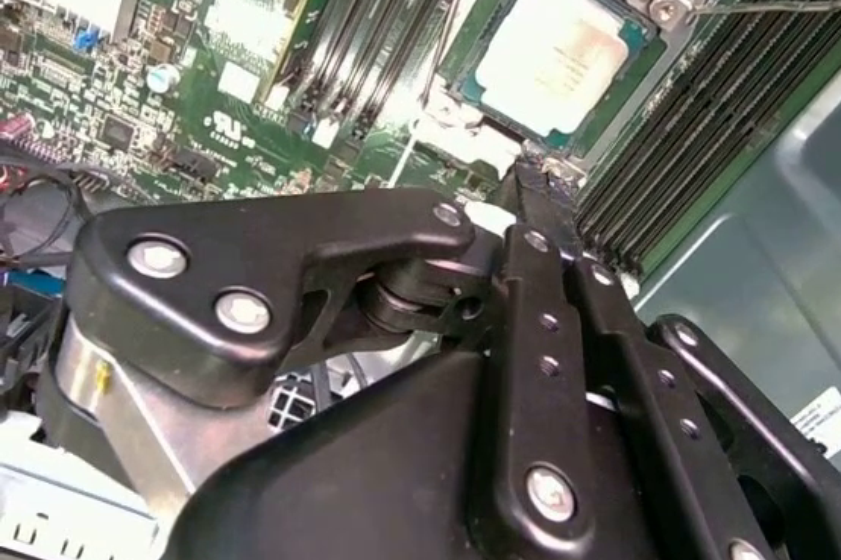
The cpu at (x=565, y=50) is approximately 4.4 cm in width.
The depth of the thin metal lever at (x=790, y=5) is 15.7 cm.
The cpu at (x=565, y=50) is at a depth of 20.7 cm.
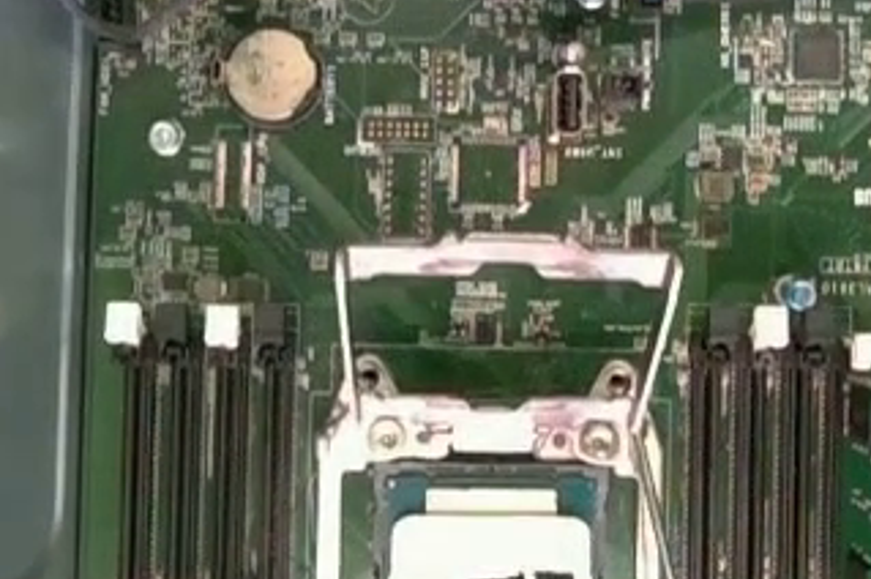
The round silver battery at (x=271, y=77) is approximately 1.9 cm in width.
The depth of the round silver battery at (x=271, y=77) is 23.7 cm.
